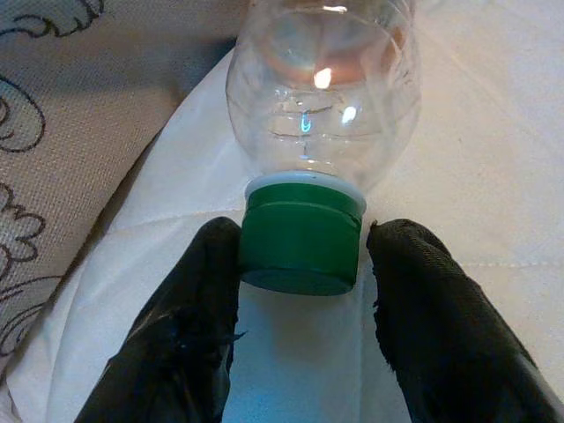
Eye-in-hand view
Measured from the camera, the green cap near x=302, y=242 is 8 centimetres away.
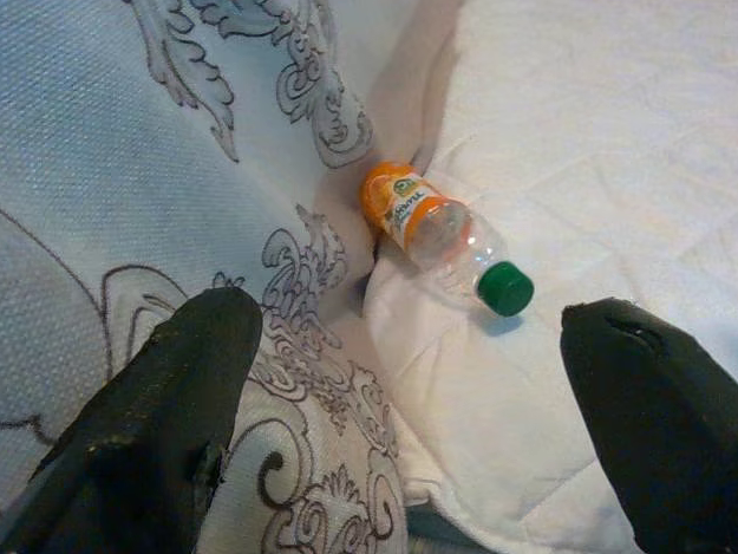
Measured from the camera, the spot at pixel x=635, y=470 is 8 centimetres away.
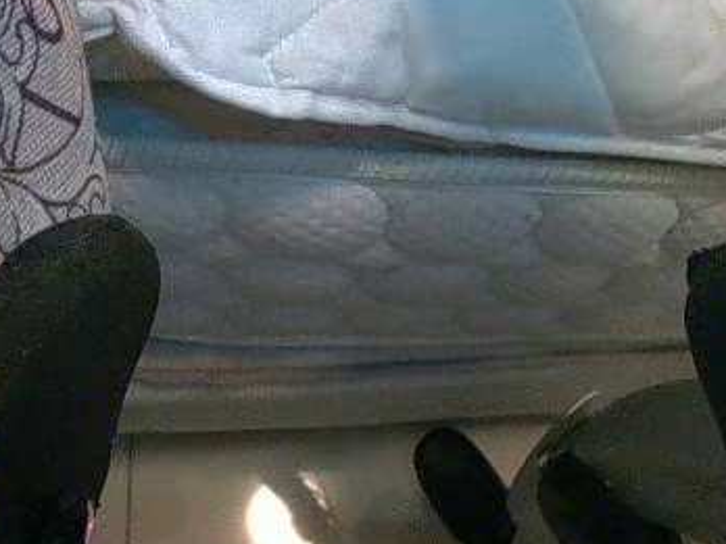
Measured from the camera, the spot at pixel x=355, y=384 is 55 centimetres away.
